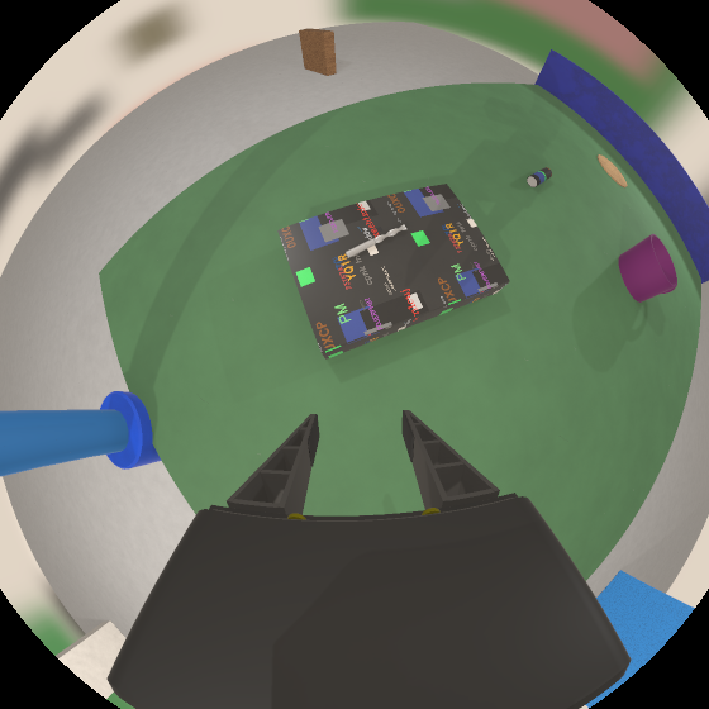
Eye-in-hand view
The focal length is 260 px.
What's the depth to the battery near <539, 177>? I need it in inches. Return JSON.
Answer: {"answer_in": 10.1}
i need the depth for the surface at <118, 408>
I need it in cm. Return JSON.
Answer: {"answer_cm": 20.6}
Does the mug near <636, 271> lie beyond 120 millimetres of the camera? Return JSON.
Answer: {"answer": true}
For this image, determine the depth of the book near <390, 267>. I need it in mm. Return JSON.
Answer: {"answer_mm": 216}
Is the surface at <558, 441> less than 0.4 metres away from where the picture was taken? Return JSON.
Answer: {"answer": true}
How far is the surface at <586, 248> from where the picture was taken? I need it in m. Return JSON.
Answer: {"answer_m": 0.256}
